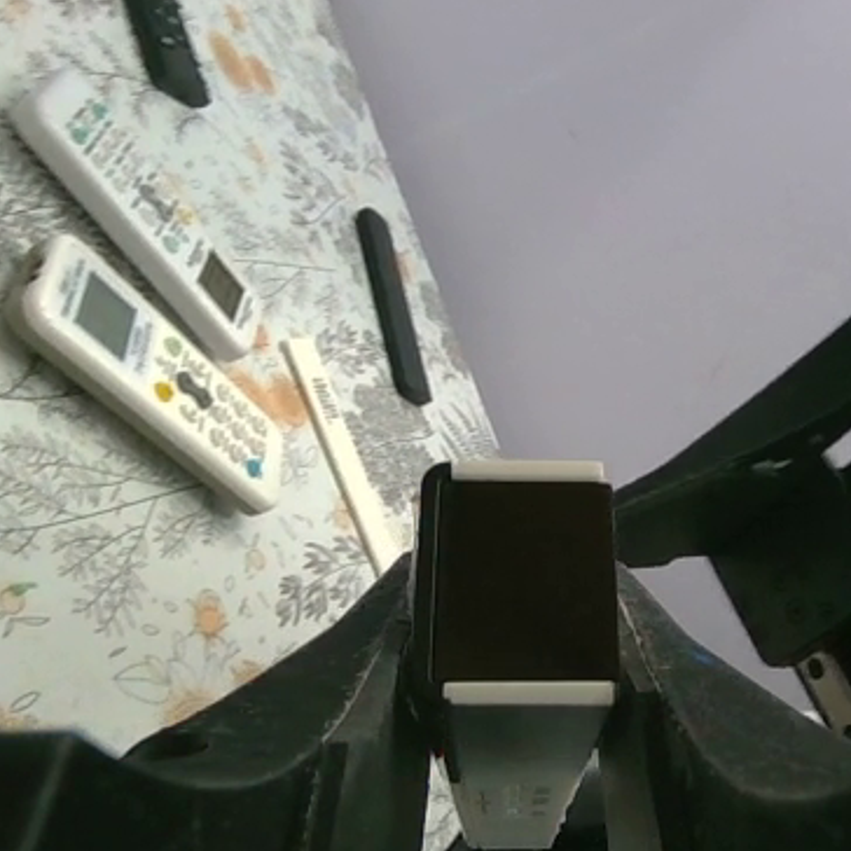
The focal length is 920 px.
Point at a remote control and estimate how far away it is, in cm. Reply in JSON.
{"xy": [71, 307], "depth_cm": 31.3}
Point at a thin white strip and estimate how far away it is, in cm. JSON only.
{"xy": [300, 354], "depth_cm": 50.5}
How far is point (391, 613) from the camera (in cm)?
11.4
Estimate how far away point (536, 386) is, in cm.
83.5
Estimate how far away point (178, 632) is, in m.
0.336
